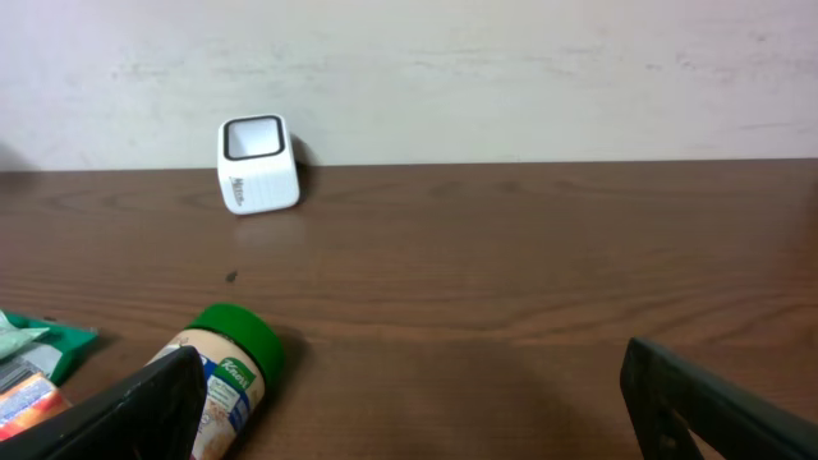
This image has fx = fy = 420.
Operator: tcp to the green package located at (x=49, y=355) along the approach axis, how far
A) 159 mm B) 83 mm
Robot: A)
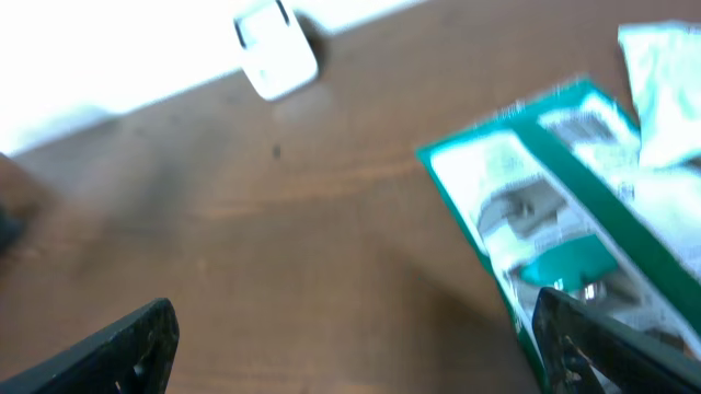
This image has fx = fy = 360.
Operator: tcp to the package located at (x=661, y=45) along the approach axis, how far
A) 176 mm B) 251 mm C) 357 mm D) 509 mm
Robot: A)
